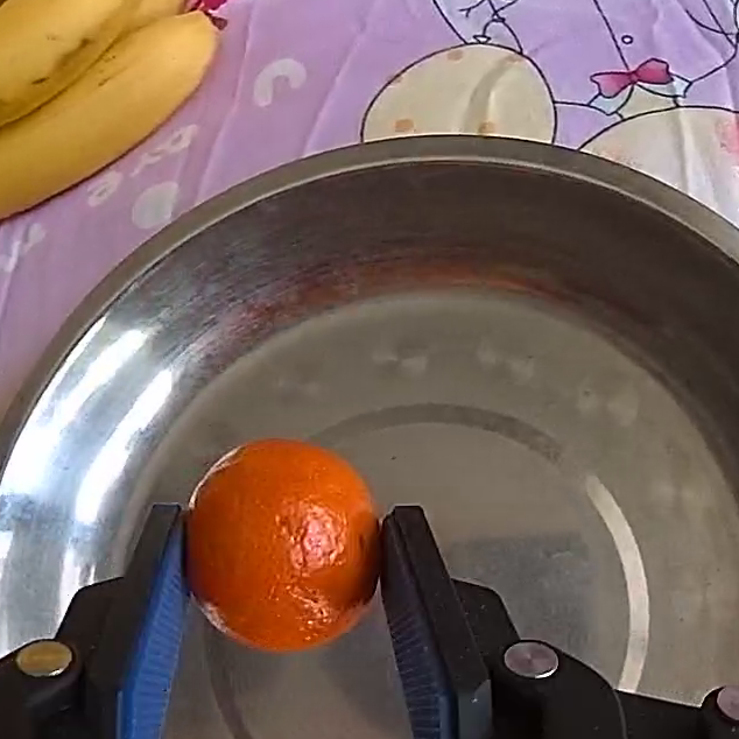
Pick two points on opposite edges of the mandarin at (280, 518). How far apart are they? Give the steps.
True size ≈ 3.7 cm
Endpoints: (278, 438), (285, 650)
Size in pixels = sqrt((285 - 278)^2 + (650 - 438)^2) = 212 px
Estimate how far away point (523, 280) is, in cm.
18.2
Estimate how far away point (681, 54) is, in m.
0.189
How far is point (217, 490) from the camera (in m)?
0.118
